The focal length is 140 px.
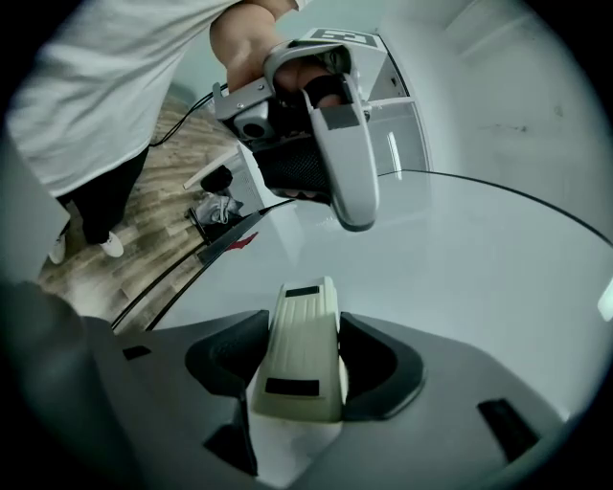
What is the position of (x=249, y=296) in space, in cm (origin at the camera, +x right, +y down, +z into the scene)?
(-8.6, 7.6, 19.8)

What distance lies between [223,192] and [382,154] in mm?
1917

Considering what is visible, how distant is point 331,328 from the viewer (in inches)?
3.45

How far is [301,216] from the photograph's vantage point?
19.38 inches

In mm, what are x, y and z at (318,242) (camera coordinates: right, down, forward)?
(21, -3, 278)

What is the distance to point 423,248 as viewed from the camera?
16.3cm

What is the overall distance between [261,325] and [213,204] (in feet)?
4.679

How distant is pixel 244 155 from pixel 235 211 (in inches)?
25.73

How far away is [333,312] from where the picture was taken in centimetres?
9.6

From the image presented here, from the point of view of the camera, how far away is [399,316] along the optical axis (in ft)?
0.344

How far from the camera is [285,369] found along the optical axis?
0.068 meters

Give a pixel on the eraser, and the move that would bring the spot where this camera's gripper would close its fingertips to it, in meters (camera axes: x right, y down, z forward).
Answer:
(305, 349), offset (0.005, 0.012, -0.029)

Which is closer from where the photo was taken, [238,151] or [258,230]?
[258,230]

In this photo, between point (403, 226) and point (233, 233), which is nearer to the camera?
point (403, 226)

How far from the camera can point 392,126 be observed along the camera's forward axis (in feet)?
3.765

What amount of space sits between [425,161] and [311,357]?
201.4 centimetres

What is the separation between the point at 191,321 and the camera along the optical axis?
7.04 inches

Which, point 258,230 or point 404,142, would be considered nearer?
point 258,230
